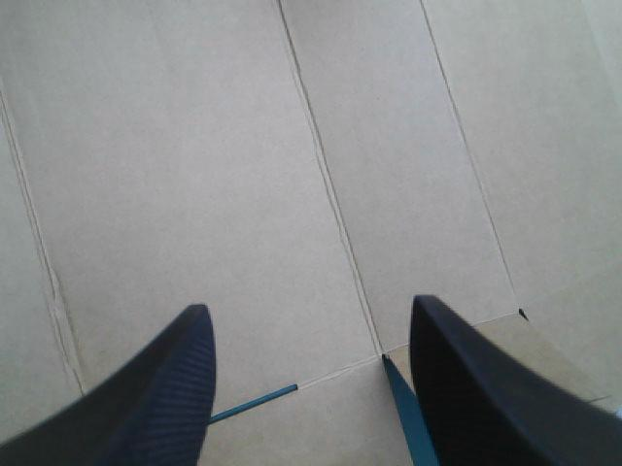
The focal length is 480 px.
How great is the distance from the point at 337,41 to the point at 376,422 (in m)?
0.264

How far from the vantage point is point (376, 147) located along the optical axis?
34.4cm

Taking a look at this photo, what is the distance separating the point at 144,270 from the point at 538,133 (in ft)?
1.028

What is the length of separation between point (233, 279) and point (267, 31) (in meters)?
0.170

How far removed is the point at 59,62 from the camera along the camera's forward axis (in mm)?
290

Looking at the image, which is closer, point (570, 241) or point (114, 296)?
point (114, 296)

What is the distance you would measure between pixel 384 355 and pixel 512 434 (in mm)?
268

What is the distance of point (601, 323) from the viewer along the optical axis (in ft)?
1.242

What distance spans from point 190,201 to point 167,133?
1.79 inches

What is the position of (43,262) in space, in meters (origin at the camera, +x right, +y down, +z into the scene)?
(-0.149, 0.030, 0.274)

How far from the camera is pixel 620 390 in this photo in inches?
14.77

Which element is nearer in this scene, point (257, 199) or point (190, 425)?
point (190, 425)

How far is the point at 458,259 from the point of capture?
0.351m

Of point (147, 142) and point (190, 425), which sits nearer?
point (190, 425)

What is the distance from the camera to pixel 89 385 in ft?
0.893

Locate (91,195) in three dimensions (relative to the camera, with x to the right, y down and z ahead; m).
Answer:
(-0.127, -0.008, 0.286)

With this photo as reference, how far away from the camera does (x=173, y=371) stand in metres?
0.088

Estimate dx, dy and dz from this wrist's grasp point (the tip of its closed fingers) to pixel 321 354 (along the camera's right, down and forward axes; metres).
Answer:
(0.007, 0.063, 0.192)

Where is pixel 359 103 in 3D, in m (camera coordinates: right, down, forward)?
(0.037, -0.076, 0.344)

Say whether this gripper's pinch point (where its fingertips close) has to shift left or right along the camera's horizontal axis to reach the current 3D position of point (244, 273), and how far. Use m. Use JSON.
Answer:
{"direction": "left", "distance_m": 0.042}

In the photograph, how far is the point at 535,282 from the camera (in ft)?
1.202

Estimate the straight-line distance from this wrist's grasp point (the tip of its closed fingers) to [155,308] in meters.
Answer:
0.193

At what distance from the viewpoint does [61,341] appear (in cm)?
27.1

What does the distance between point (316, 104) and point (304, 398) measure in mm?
196

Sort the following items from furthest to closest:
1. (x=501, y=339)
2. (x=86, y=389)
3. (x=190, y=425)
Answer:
(x=501, y=339)
(x=86, y=389)
(x=190, y=425)

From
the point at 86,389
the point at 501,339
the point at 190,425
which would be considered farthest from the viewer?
the point at 501,339

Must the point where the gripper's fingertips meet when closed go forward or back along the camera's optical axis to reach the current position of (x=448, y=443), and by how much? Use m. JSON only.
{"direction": "back", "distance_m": 0.025}
